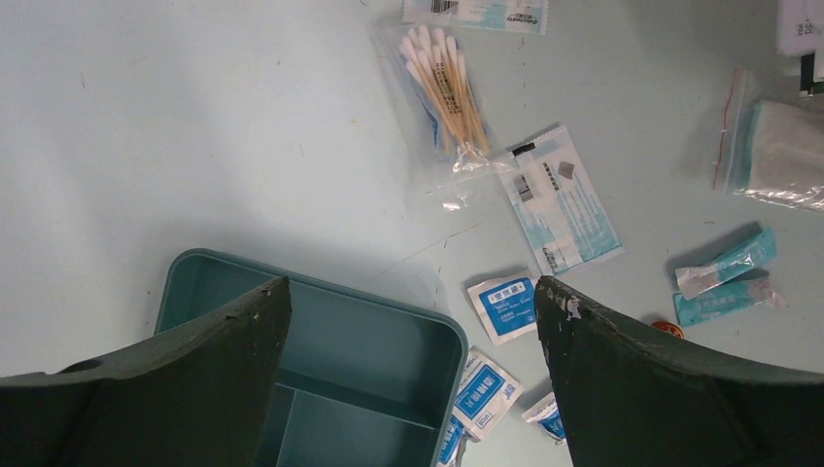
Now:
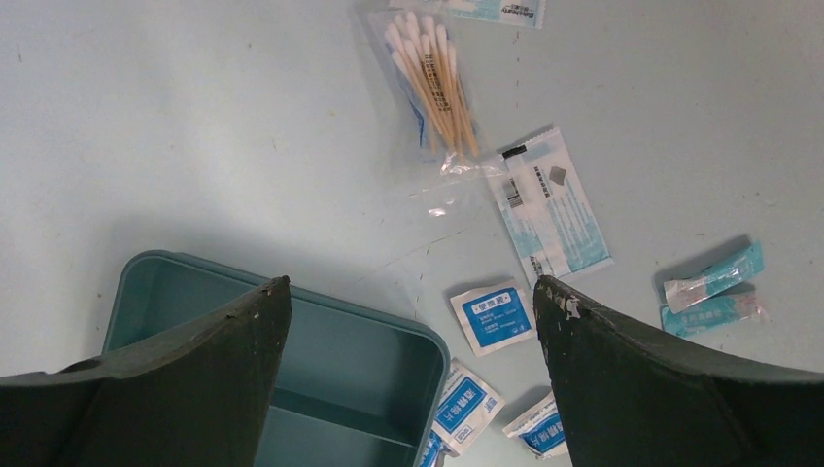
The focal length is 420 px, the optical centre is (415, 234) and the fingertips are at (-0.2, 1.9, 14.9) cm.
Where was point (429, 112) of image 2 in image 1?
[442, 115]
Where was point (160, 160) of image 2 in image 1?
[201, 168]
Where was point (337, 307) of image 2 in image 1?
[364, 298]
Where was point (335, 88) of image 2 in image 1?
[356, 97]
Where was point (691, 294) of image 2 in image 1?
[703, 280]
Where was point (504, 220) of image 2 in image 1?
[516, 213]
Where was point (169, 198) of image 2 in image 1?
[209, 202]
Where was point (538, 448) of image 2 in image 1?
[557, 433]
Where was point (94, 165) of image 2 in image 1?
[144, 175]
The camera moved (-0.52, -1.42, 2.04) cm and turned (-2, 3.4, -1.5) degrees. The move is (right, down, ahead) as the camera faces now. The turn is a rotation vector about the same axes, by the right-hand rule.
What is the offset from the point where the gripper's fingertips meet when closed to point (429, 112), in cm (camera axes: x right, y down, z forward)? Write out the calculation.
In image 1: (442, 115)
Lens distortion: small
Without the rotation = (442, 115) rotated by (2, -3.4, 1.5) degrees = (421, 100)
Disparity in y = 100 − 112 = -12 px
Pixels from centre = 100 − 234 = -134 px
Depth = (focal length × move down − pixels from centre × move ahead) ÷ disparity = (420 × (-1.42) − (-134) × 2.04) ÷ (-12) = (-596.4 − (-273.36)) ÷ (-12) = -323.04 ÷ (-12) = 26.9 cm
Right of the camera = (x − centre x) × depth ÷ focal length = (429 − 415) × 26.9 ÷ 420 = 0.9 cm
Down from the camera = (y − centre y) × depth ÷ focal length = (112 − 234) × 26.9 ÷ 420 = -7.8 cm
From the fingertips = (right, down, depth) − fingertips = (0.9, -7.8, 26.9) − (-0.2, 1.9, 14.9) = (1.1, -9.7, 12.0) cm
Between the fingers? no
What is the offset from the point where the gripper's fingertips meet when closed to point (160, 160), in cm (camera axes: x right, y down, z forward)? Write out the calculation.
In image 1: (201, 168)
Lens distortion: small, but the point shifts too little to triangulate reliably
Depth ≈ 28.2 cm
Right of the camera ≈ -17.3 cm
Down from the camera ≈ -5.0 cm
From the fingertips = (right, down, depth) − fingertips = (-17.3, -5.0, 28.2) − (-0.2, 1.9, 14.9) = (-17.1, -6.9, 13.3) cm
Between the fingers? no
